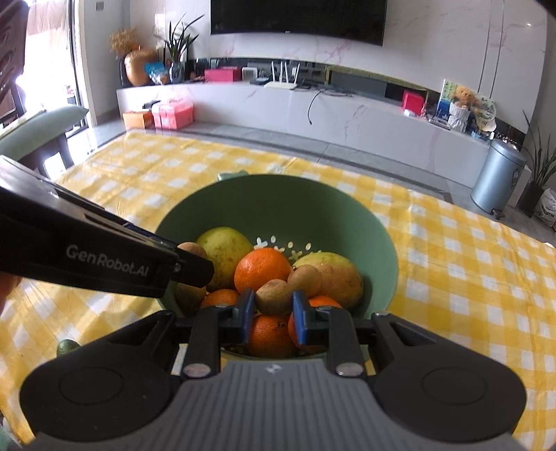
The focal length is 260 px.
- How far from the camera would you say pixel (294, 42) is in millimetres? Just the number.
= 1407
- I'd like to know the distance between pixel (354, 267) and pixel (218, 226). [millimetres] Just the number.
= 137
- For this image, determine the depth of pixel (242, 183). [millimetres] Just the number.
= 263
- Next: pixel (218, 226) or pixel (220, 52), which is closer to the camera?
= pixel (218, 226)
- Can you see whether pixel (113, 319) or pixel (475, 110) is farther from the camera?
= pixel (475, 110)
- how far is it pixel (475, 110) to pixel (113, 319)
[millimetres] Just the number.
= 1907
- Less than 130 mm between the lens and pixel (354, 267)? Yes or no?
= No.
